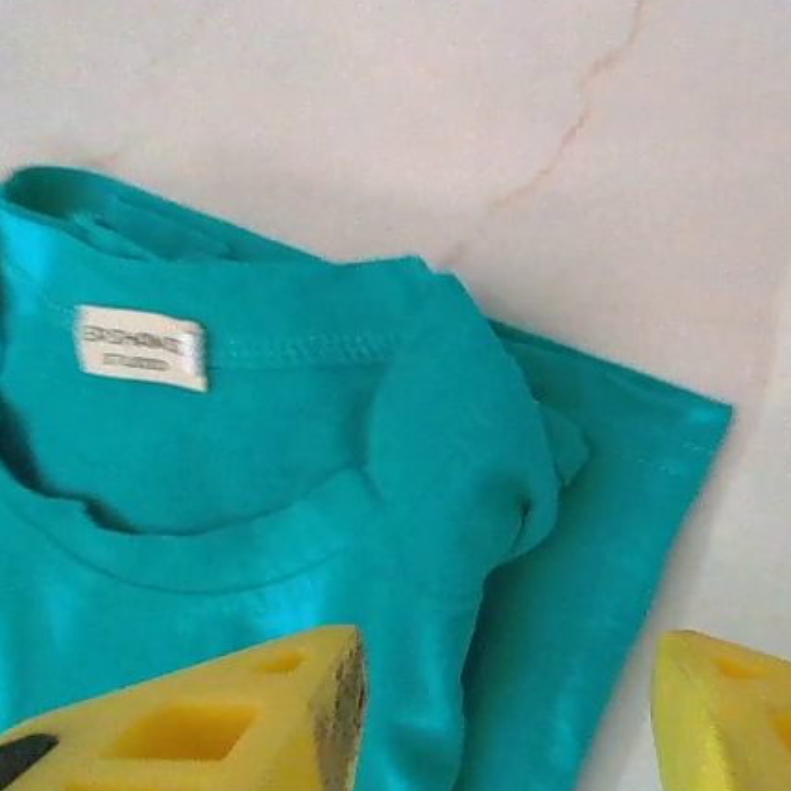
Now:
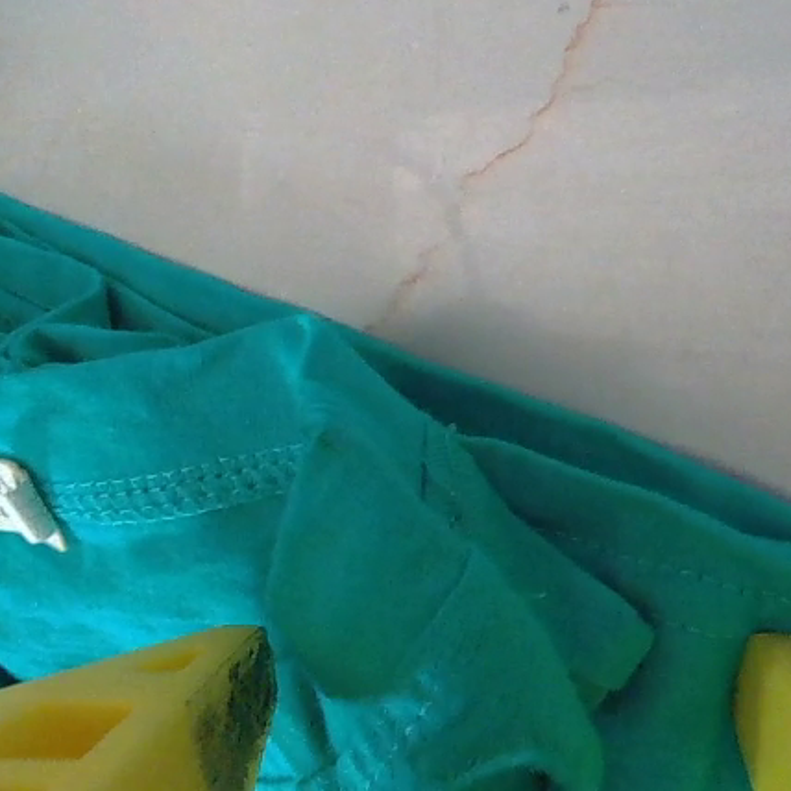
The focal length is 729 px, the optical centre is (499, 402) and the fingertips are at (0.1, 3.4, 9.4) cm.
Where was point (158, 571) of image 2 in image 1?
[269, 410]
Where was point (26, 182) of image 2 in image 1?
[162, 182]
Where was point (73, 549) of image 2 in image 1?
[209, 392]
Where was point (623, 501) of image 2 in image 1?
[580, 371]
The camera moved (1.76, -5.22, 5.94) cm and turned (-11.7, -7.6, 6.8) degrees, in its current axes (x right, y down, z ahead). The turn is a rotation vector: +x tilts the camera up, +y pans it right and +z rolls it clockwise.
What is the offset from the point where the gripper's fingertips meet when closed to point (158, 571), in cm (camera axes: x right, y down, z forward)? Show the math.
Match in image 1: (269, 410)
Lens distortion: small
Without the rotation = (269, 410) rotated by (11.7, 7.6, -6.8) degrees = (363, 283)
Parallax in y = 283 - 571 = -288 px
Pixels from centre = 283 - 402 = -119 px
Depth = (focal length × move down - pixels from centre × move ahead) / parallax = (729 × (-5.22) - (-119) × 5.94) / (-288) = (-3805.38 - (-706.86)) / (-288) = -3098.52 / (-288) = 10.8 cm
Right of the camera = (x - centre x) × depth / focal length = (158 - 499) × 10.8 / 729 = -5.1 cm
Down from the camera = (y - centre y) × depth / focal length = (571 - 402) × 10.8 / 729 = 2.5 cm
From the fingertips = (right, down, depth) - fingertips = (-5.1, 2.5, 10.8) - (0.1, 3.4, 9.4) = (-5.2, -0.9, 1.4) cm
Between the fingers? no
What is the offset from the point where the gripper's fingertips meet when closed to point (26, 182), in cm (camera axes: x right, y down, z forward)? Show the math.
Match in image 1: (162, 182)
Lens distortion: small
Without the rotation = (162, 182) rotated by (11.7, 7.6, -6.8) degrees = (219, 63)
Parallax in x = 219 - 26 = 193 px
Pixels from centre = 219 - 499 = -280 px
Depth = (focal length × move right - pixels from centre × move ahead) / parallax = (729 × 1.76 - (-280) × 5.94) / 193 = (1283.04 - (-1663.2)) / 193 = 2946.24 / 193 = 15.3 cm
Right of the camera ≈ -10.1 cm
Down from the camera ≈ -4.7 cm
From the fingertips = (right, down, depth) - fingertips = (-10.1, -4.7, 15.3) - (0.1, 3.4, 9.4) = (-10.2, -8.1, 5.9) cm
Between the fingers? no
